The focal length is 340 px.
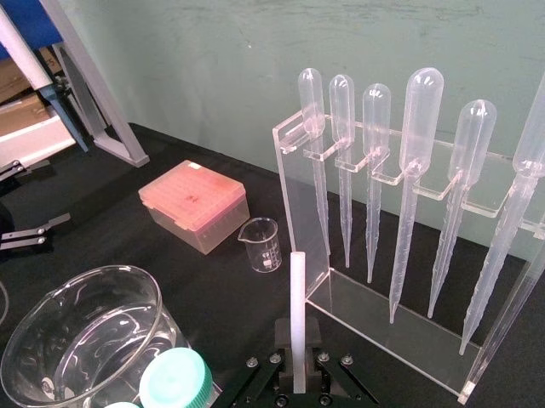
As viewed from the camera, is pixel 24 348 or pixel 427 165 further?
pixel 24 348

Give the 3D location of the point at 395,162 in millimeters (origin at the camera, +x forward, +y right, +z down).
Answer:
(185, 66, -26)

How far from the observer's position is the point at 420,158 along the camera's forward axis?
0.162m

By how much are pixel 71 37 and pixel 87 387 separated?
47.6cm

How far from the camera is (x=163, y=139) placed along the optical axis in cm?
64.5

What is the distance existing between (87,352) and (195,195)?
0.206 meters

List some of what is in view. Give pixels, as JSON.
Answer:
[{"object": "rod", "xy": [298, 307]}]

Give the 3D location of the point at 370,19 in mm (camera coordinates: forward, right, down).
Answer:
(542, 153, -309)

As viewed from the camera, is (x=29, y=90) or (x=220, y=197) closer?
(x=220, y=197)

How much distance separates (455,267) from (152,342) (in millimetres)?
286

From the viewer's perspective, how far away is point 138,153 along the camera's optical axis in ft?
1.886

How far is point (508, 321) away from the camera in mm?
187

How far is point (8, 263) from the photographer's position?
44.3 centimetres

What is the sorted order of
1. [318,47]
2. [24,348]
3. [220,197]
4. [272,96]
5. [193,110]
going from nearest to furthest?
[24,348] < [220,197] < [318,47] < [272,96] < [193,110]

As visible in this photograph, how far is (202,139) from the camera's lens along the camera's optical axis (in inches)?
44.86

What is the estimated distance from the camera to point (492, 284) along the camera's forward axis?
0.610 feet

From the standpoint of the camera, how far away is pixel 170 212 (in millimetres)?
388

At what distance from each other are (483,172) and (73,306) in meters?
0.274
